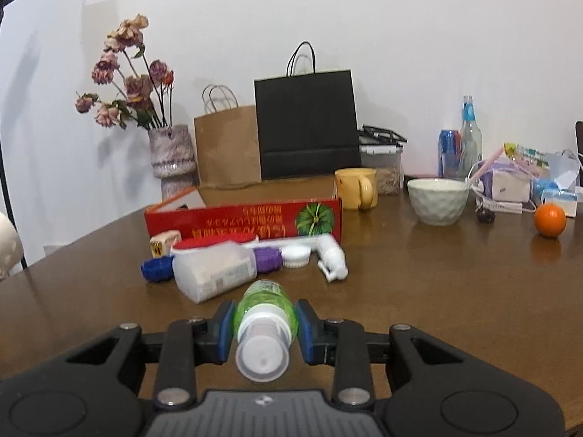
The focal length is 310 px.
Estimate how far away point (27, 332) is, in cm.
28.9
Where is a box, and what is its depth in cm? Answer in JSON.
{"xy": [302, 206], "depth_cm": 46.0}
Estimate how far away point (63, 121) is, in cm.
103.9
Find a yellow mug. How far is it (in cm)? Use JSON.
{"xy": [357, 184], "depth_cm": 62.2}
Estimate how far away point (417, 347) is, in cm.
8.1
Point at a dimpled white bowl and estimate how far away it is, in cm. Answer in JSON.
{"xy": [437, 201], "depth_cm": 46.3}
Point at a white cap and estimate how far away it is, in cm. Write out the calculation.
Pixel: (263, 333)
Edge pixels: (238, 341), (289, 345)
Apparent span = √((289 - 238)² + (345 - 341)²) = 51 px
Actual span ≈ 1.9 cm
Depth = focal length × actual span / apparent span = 310 × 1.9 / 51 = 11.5 cm
